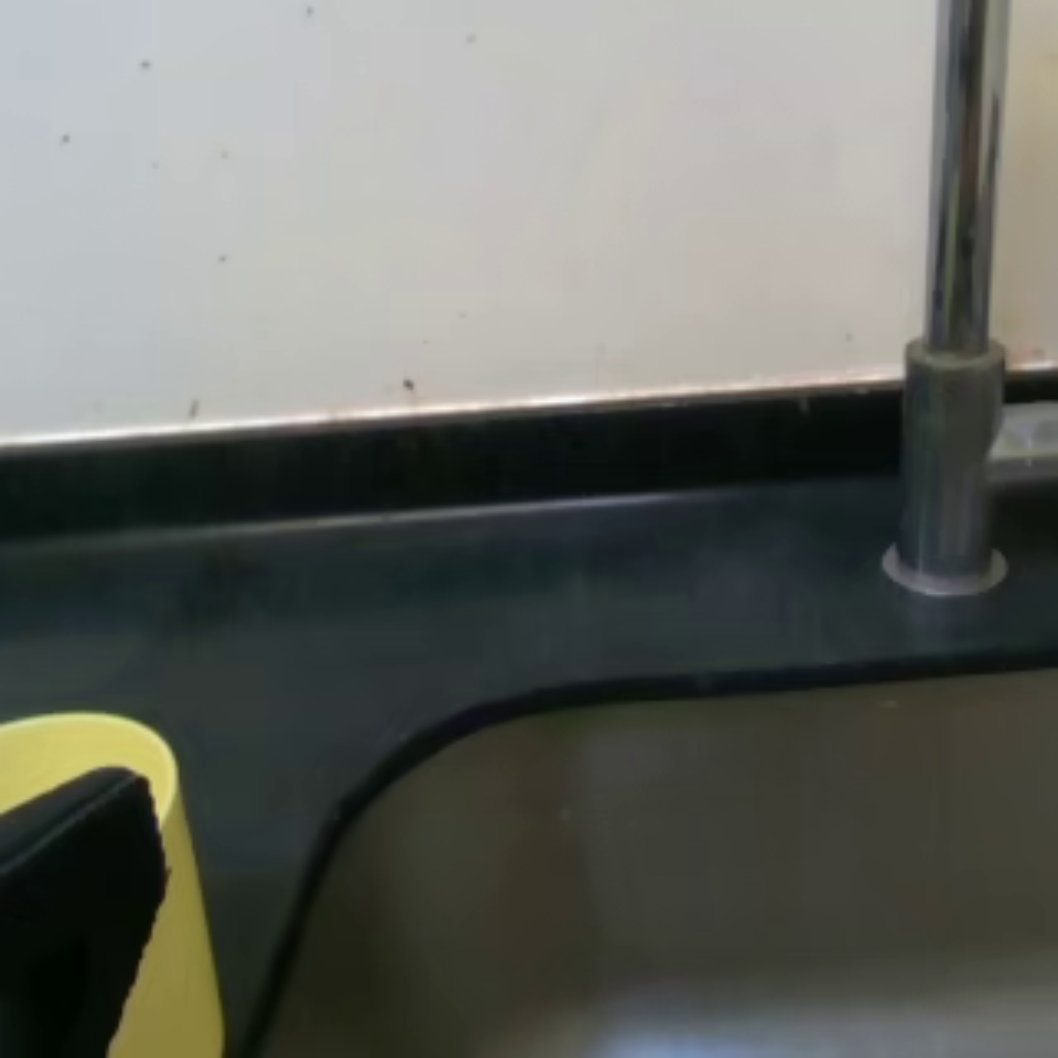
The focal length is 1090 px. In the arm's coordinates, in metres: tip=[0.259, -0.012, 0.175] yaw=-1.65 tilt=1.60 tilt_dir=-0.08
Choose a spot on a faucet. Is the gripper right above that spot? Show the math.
Faucet: pixel (960, 236)
Where the gripper would land: below the image
Error right in the image ≈ 0.088 m
Error up in the image ≈ 0.310 m
Image right, in the arm's axes = (cos(yaw), sin(yaw)) = (cos(-1.65), sin(-1.65)) = (-0.079, -0.997)
Image up, in the arm's axes = (-sin(yaw), cos(yaw)) = (0.997, -0.079)
Move = error right · image right + error up · image up = 0.088 · (-0.079, -0.997) + 0.310 · (0.997, -0.079) = (0.302, -0.112) m
New position = tip + move = (0.259, -0.012) + (0.302, -0.112) = (0.561, -0.124) m
Distance to move = √(0.302² + (-0.112)²) = 0.322 m
Lined up (within 0.02 m)? 0.322 ≥ 0.02, so no
